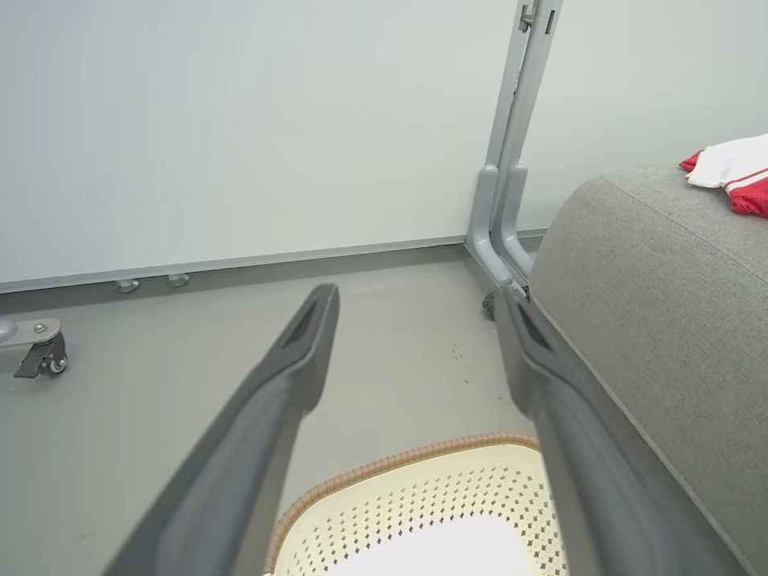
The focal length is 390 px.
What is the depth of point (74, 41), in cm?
45.5
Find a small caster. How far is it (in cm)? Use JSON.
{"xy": [126, 285], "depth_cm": 70.8}
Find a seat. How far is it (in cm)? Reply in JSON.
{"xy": [734, 317], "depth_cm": 35.7}
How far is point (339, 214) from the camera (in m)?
0.719
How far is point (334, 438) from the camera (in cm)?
53.7
